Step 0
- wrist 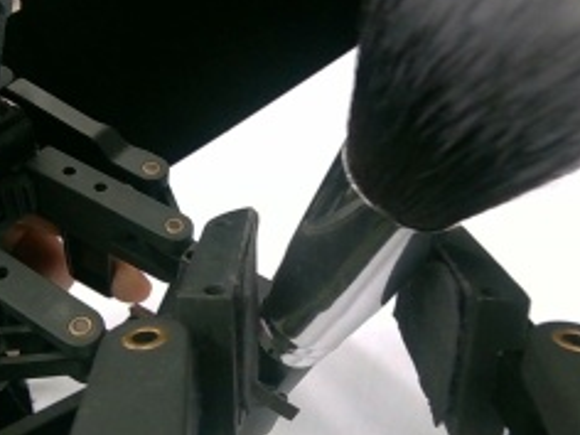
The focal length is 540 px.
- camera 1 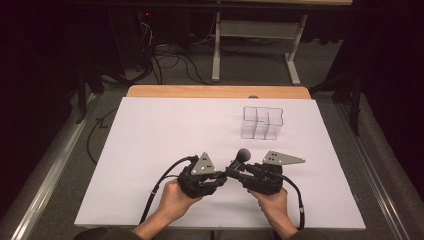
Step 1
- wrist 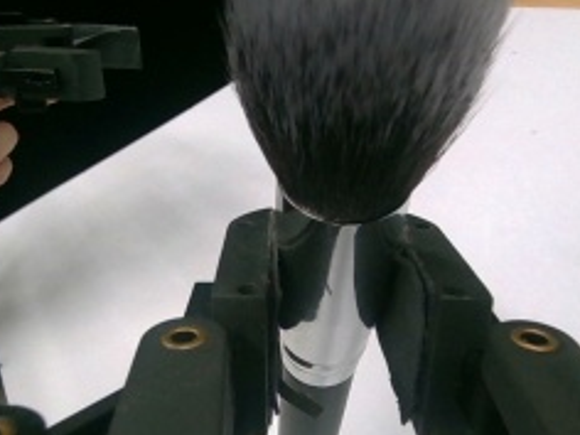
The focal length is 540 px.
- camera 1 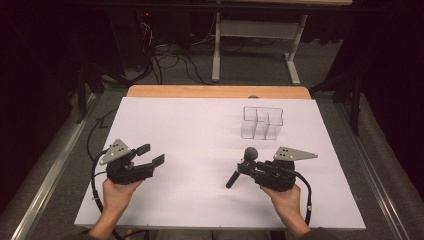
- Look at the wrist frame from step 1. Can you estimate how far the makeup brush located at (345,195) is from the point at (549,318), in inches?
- 7.3 in
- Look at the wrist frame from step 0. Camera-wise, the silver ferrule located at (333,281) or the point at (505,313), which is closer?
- the point at (505,313)
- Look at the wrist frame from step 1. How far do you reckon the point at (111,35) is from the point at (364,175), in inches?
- 11.2 in
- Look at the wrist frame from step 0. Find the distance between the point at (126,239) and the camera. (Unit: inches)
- 5.8 in
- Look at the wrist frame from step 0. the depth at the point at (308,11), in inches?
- 45.4 in
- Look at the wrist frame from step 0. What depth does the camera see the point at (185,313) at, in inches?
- 2.9 in
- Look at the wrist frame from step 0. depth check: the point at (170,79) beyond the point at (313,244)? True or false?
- true
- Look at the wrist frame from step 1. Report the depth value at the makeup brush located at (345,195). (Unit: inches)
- 2.9 in
